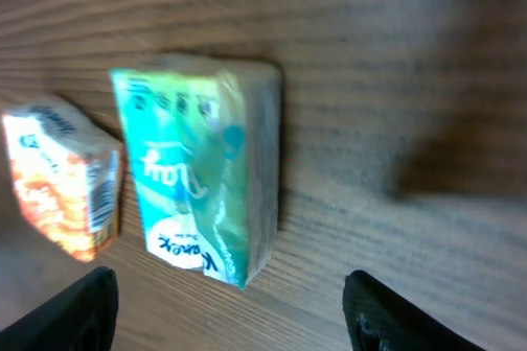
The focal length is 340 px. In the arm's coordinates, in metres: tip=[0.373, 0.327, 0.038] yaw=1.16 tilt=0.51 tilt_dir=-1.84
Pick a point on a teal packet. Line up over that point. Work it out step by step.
Teal packet: pixel (198, 101)
Spot straight below the gripper: (267, 235)
Gap right in the image ≈ -0.019 m
Gap up in the image ≈ 0.045 m
Image right, in the arm's axes = (cos(yaw), sin(yaw)) = (cos(1.16), sin(1.16)) = (0.399, 0.917)
Image up, in the arm's axes = (-sin(yaw), cos(yaw)) = (-0.917, 0.399)
Move = gap right * image right + gap up * image up = -0.019 * (0.399, 0.917) + 0.045 * (-0.917, 0.399) = (-0.049, 0.001) m
Target = tip + move = (0.373, 0.327) + (-0.049, 0.001) = (0.324, 0.328) m
Length of the move = sqrt((-0.049)^2 + 0.001^2) = 0.049 m
Lined up before moving (within 0.02 m)? 0.049 >= 0.02, so no
